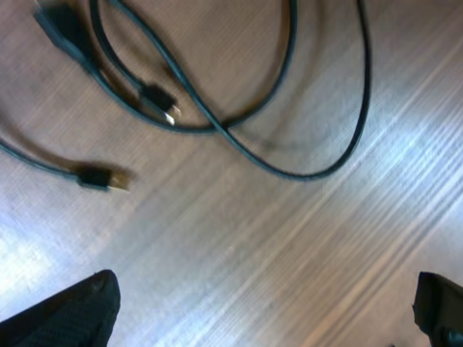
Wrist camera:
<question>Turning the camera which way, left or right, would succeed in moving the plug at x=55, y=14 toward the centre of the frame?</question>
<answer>left</answer>
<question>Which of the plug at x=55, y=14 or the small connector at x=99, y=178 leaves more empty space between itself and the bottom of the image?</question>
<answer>the plug</answer>
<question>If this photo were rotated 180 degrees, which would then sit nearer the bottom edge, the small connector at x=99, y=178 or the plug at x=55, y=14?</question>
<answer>the plug</answer>
